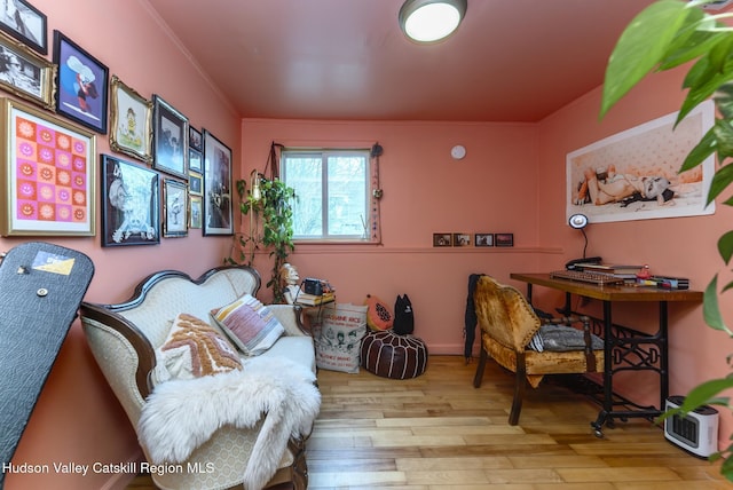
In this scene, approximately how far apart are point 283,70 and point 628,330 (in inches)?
118

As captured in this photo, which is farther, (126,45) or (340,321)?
(340,321)

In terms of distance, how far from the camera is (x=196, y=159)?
2.20 m

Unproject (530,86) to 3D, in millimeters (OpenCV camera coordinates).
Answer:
(1321, -1275, 2496)

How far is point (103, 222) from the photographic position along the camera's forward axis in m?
1.39

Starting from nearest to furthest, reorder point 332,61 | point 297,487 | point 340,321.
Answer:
point 297,487
point 332,61
point 340,321

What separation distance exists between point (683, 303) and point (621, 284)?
1.16 feet

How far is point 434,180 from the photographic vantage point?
128 inches

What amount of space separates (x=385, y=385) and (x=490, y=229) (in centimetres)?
189

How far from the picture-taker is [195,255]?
7.22 feet

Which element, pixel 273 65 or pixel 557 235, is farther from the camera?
pixel 557 235

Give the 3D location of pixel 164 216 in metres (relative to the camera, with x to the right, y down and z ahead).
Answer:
(-1.18, -0.16, 1.81)

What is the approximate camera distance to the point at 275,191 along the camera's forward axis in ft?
9.47

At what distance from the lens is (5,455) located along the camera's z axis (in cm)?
88

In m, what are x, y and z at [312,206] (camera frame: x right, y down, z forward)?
(-0.57, -0.40, 3.25)

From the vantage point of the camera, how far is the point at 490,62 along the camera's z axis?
85.0 inches

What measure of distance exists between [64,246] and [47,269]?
21cm

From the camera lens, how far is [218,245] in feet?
8.52

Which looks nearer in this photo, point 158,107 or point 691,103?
point 691,103

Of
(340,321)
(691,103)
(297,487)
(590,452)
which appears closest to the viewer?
(691,103)

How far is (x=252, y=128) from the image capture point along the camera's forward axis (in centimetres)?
315

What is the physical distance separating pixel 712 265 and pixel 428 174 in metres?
2.15

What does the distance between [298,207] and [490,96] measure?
81.4 inches
